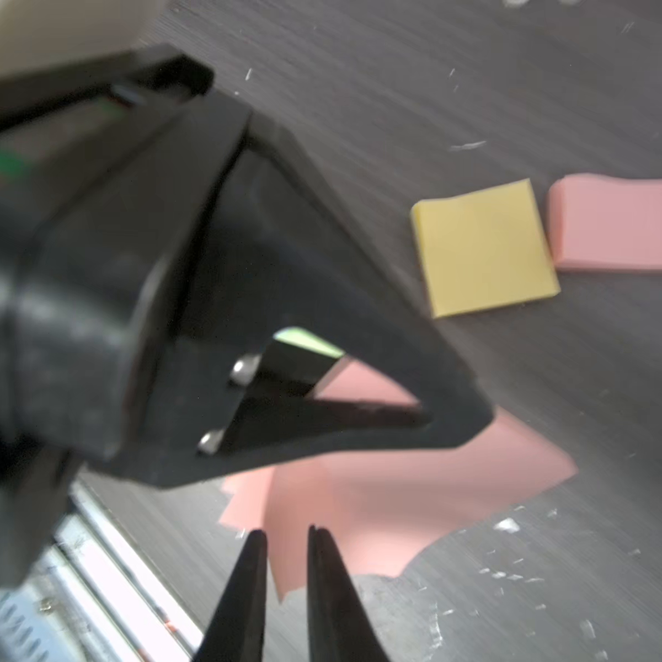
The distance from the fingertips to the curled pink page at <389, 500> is 3.7 cm.
